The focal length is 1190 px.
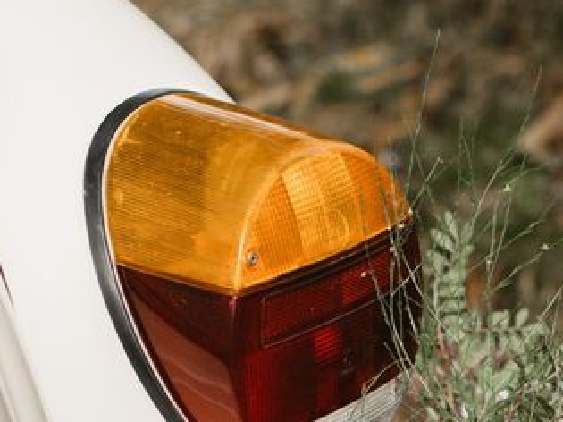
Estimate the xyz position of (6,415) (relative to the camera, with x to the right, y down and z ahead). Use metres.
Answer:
(-0.25, 0.19, 1.12)

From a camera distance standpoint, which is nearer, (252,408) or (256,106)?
(252,408)

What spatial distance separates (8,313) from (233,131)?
31 centimetres

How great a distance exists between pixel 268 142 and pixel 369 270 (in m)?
0.18

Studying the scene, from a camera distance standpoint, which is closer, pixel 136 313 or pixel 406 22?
pixel 136 313

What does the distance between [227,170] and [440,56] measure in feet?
7.70

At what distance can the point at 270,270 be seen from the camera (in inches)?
48.9

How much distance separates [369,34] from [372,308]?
2427 mm

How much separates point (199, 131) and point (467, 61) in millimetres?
2247

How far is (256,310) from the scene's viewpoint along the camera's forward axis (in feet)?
4.08

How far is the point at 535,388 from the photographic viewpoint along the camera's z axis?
4.31ft

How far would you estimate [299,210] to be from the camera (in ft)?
4.12

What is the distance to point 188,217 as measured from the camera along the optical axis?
127 centimetres

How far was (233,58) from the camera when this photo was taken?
361cm

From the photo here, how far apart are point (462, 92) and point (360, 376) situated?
2.12 m

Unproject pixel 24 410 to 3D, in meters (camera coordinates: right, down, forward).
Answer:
(-0.24, 0.19, 1.15)

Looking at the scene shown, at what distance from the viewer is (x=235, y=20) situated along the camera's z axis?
12.3 feet

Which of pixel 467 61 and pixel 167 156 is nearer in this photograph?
pixel 167 156

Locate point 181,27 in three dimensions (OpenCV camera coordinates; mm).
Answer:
(-312, -571, 3712)

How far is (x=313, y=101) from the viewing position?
136 inches

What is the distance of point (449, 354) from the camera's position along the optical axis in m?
1.41
